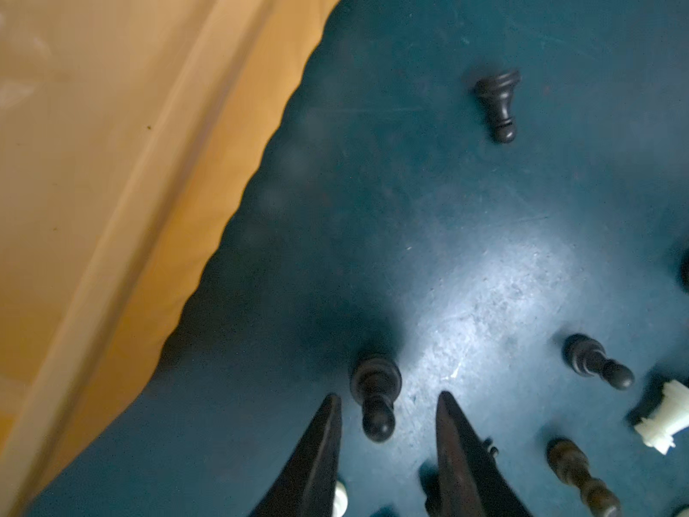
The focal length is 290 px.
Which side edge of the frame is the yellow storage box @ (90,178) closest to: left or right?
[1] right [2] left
2
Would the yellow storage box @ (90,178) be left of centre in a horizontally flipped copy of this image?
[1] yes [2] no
2
